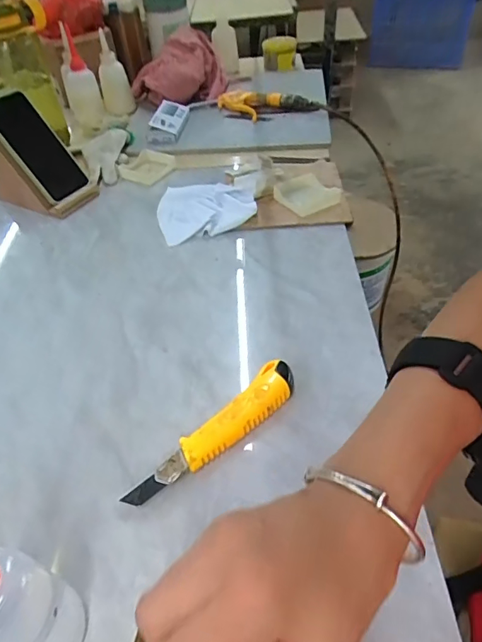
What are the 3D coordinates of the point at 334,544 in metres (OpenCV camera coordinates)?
(0.038, 0.090, 0.191)

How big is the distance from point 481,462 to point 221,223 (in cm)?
49.1

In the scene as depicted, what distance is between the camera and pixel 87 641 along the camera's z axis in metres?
0.319

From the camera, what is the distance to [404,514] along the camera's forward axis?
202 millimetres

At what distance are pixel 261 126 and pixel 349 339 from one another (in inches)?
23.33

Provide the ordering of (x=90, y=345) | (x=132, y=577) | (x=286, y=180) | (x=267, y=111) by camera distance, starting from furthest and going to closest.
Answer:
1. (x=267, y=111)
2. (x=286, y=180)
3. (x=90, y=345)
4. (x=132, y=577)

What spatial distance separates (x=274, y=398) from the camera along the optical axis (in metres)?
0.432

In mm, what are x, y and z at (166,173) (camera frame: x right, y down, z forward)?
(-126, -250, 803)

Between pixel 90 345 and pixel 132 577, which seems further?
pixel 90 345

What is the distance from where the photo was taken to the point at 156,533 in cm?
36.7

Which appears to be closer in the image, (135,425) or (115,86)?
(135,425)

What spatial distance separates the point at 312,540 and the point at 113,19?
1.182 m

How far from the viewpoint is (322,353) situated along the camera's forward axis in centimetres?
49.3

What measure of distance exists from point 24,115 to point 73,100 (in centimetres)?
33.1

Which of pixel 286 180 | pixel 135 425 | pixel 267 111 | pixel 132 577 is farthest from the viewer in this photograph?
pixel 267 111

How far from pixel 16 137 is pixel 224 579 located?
73.2 cm

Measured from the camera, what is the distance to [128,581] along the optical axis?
0.342 m

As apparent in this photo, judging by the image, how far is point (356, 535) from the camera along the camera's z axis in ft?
0.638

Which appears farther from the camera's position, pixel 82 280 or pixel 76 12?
pixel 76 12

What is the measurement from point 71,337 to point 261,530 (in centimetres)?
41.2

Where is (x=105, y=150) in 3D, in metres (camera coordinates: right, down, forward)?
(-0.239, -0.300, 0.831)

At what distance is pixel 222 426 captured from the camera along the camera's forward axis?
41.4 centimetres

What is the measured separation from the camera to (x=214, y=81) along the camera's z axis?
1007mm
